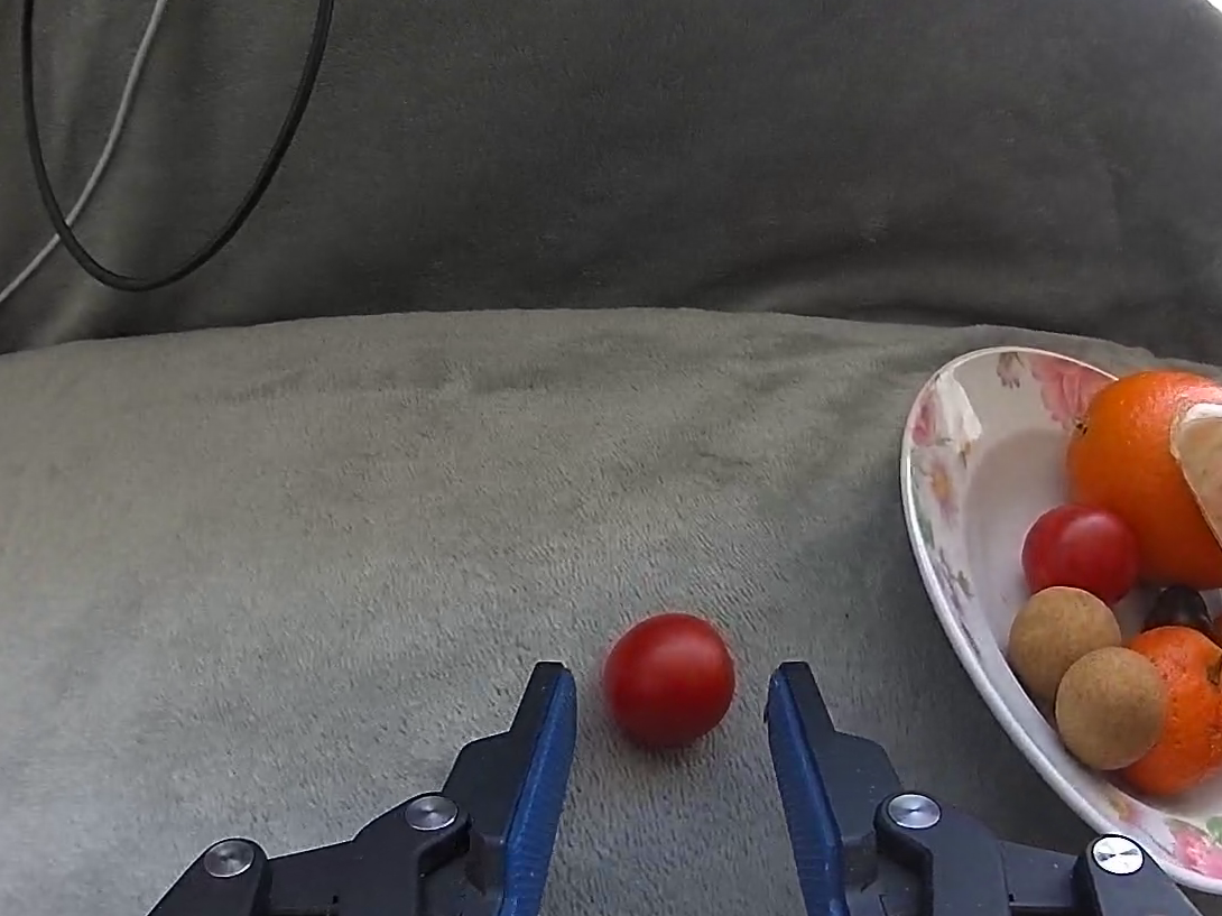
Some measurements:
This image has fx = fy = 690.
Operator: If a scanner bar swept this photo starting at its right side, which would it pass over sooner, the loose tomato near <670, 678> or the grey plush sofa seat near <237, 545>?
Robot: The loose tomato.
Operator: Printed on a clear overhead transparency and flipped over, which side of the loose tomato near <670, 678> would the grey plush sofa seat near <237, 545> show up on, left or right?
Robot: Right.
